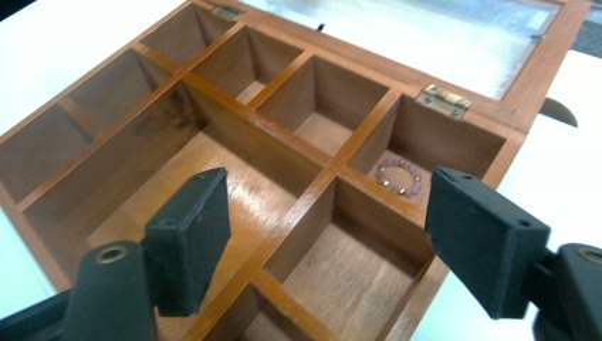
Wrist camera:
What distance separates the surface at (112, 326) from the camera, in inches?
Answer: 1.9 in
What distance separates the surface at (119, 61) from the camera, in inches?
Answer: 9.0 in
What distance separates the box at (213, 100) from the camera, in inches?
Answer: 7.5 in
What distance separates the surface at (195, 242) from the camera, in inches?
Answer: 2.9 in
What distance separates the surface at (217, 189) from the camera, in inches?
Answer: 3.5 in
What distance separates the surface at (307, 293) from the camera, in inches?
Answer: 6.7 in
